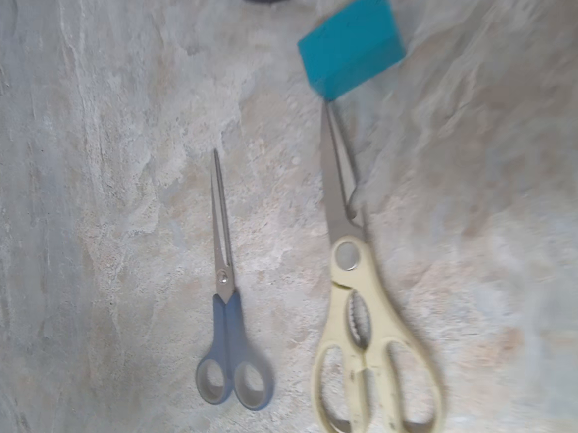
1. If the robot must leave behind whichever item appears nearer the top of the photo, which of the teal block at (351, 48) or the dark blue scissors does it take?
the dark blue scissors
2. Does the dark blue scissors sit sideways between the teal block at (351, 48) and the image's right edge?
no
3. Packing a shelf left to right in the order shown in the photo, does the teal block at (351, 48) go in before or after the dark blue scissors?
after
